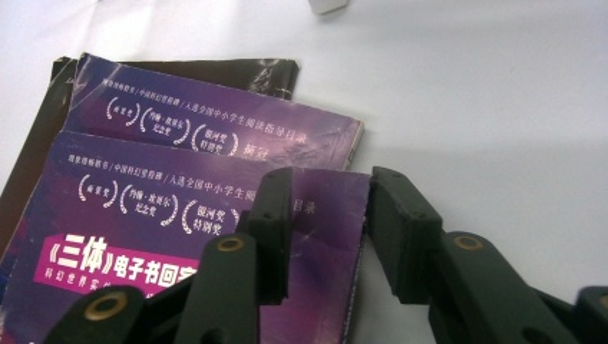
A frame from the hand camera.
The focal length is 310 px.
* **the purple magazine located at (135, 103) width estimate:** 0.033 metres
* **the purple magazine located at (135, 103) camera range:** 0.175 metres
